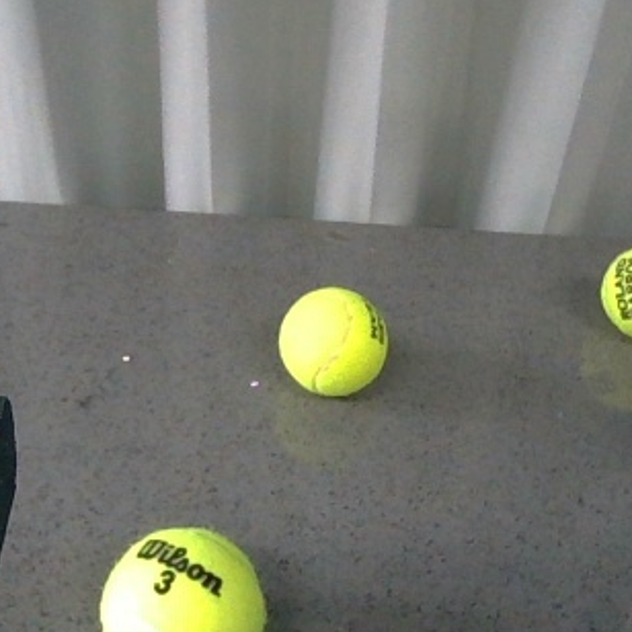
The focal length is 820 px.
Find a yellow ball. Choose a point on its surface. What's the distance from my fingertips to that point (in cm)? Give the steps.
Where the fingertips would meet: at (339, 434), depth ≈ 10.2 cm
Yellow ball: at (183, 614), depth ≈ 32.2 cm
Ahead = object depth − fingertip depth = 32.2 − 10.2 = 22.0 cm
Right of the fingertips ≈ -4.2 cm
Down from the fingertips ≈ 11.8 cm
Straight-line distance = √(ahead² + right² + down²) = √(22.0² + (-4.2)² + 11.8²) = 25.3 cm
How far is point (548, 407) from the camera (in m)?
0.527
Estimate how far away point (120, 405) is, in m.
0.507
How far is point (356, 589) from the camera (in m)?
0.402
